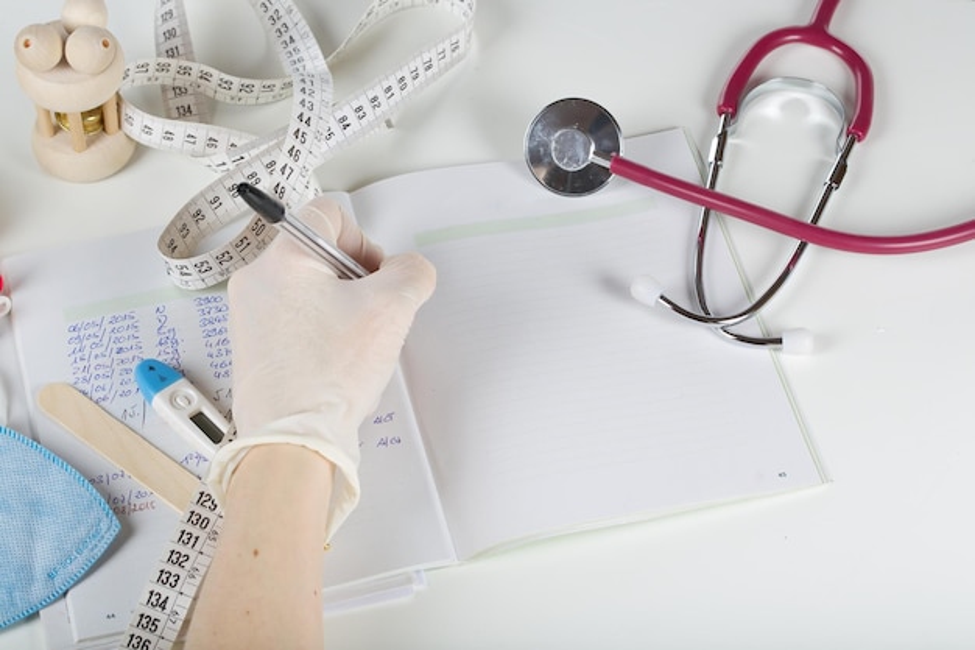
Question: Estimate how far from the lens the stethoscope chest piece is.
(a) 48.3 inches
(b) 33.8 inches
Answer: b

Question: Estimate how far from the lens the white latex glove is.
(a) 28.9 inches
(b) 48.9 inches
(c) 82.6 inches
(d) 17.1 inches
Answer: a

Question: Estimate how far from the lens the wooden tongue depressor is.
(a) 15.0 inches
(b) 30.1 inches
Answer: b

Question: Estimate how far from the lens the black pen is.
(a) 9.4 inches
(b) 28.3 inches
(c) 16.3 inches
(d) 5.4 inches
Answer: b

